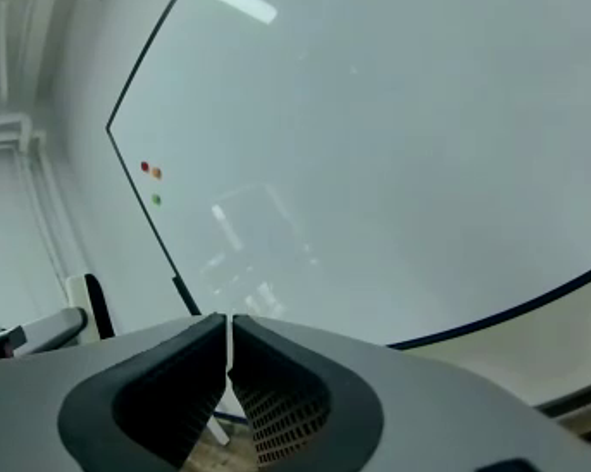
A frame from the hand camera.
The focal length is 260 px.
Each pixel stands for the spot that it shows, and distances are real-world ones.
### Point (57,47) and point (24,143): distance?
0.90 m or so.

### Taking point (140,214) as the closer one, how much farther is point (54,154)?
Around 0.26 m deeper.

### How far back from the lens is point (226,123)?
It's 0.48 m away.

### Answer this for the image: point (373,271) closer to the camera than point (57,47)? Yes or no?
yes

### Which of the two, point (433,204) or point (24,143), is further from the camera?
Point (24,143) is the more distant one.

### Measure how far point (433,204) and point (140,214) are from each other.
Estimated: 1.46 m.

